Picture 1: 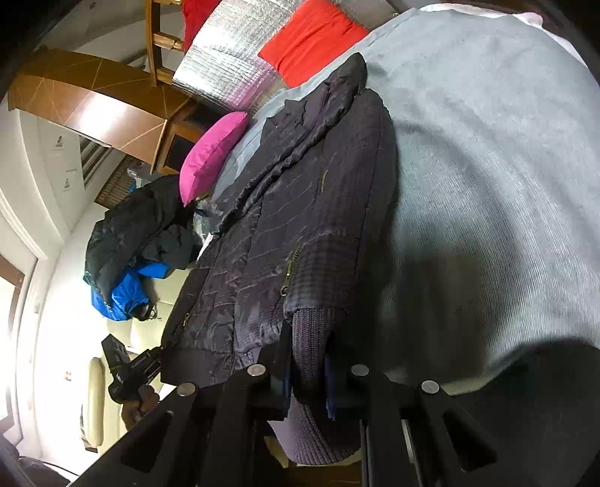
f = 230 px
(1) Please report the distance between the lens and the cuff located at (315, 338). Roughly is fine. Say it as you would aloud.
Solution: ten centimetres
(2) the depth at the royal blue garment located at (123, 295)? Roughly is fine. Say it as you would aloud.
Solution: sixty-six centimetres
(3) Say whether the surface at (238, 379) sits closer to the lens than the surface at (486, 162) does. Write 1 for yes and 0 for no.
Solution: 1
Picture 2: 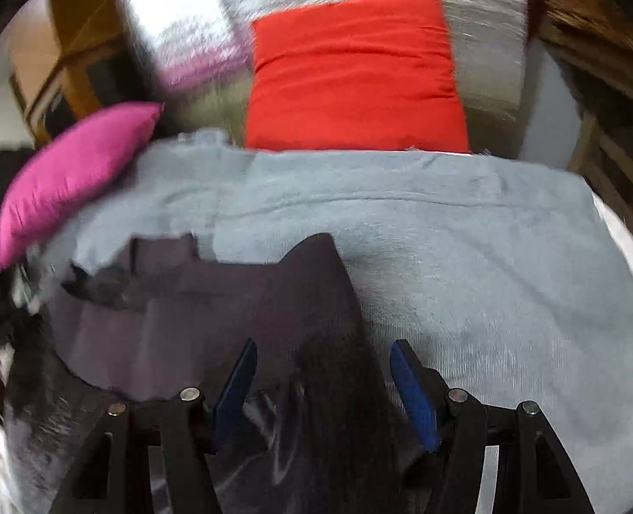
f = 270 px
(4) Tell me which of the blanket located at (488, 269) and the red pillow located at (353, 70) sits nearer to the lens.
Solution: the blanket
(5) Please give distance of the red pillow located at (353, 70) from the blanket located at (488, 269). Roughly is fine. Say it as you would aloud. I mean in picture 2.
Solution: thirty-six centimetres
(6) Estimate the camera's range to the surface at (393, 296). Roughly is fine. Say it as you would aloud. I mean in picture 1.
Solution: fifteen centimetres
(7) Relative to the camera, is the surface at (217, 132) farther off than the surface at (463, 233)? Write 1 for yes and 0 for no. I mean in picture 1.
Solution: 1
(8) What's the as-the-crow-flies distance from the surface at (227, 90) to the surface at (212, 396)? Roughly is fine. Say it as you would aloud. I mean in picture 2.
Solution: seventy-four centimetres
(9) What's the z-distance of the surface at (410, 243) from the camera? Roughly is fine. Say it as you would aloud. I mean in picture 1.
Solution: fifteen centimetres
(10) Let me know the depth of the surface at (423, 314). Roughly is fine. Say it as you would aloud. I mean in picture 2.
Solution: seventeen centimetres
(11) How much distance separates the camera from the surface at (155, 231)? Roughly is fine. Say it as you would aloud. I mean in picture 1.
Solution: seventy-five centimetres
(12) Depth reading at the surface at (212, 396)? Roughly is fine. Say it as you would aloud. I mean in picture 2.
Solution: seven centimetres
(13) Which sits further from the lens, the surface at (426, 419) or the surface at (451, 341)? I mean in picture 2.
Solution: the surface at (451, 341)
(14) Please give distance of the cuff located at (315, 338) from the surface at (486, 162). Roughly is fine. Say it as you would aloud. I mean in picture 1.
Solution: sixteen centimetres
